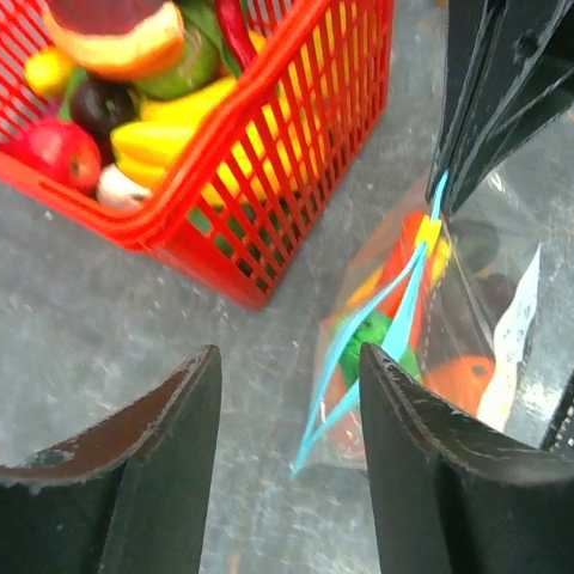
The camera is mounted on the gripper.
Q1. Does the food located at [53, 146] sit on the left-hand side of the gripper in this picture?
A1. yes

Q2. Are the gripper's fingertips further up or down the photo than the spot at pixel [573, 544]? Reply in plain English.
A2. In the photo, the gripper's fingertips appear further up.

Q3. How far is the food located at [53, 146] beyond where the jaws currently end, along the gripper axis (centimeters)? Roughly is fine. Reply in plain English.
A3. Only counting the approach direction, the food located at [53, 146] is forward of the fingertip plane by 32 centimeters.

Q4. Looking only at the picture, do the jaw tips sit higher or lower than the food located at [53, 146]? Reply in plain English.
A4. The jaw tips are lower in the picture.

